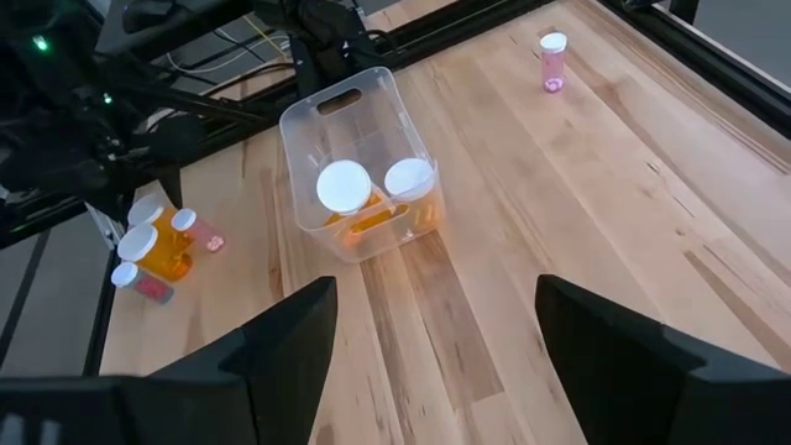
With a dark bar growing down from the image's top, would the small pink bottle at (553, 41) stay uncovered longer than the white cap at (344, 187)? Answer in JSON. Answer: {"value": "no"}
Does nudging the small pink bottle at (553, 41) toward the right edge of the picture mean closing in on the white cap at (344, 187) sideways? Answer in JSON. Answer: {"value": "no"}
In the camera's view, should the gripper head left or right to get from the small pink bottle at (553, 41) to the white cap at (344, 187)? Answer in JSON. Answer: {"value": "left"}
